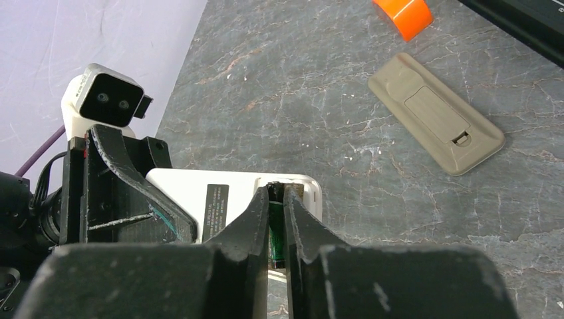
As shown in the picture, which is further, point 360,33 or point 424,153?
point 360,33

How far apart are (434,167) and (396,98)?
0.073m

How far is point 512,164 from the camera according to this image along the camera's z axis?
21.9 centimetres

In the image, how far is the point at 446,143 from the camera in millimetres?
231

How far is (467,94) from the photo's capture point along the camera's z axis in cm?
25.2

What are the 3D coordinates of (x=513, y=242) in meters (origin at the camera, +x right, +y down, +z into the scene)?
(0.169, 0.059, 0.206)

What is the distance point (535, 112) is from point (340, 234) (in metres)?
0.189

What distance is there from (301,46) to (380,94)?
0.164m

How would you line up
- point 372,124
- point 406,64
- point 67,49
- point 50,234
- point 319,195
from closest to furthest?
point 319,195, point 50,234, point 406,64, point 372,124, point 67,49

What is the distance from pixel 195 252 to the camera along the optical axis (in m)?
0.034

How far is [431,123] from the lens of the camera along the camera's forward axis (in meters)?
0.243

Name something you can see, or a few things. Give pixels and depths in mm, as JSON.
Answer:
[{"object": "beige remote", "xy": [435, 113], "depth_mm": 243}, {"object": "green battery", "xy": [277, 232], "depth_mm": 127}]

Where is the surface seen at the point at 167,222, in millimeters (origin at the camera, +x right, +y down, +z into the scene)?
(-68, 38, 173)

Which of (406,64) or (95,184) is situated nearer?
(95,184)

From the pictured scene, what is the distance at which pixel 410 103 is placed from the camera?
0.259m

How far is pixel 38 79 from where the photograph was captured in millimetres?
517

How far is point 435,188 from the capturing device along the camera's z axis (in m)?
0.248

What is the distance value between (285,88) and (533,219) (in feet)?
0.975
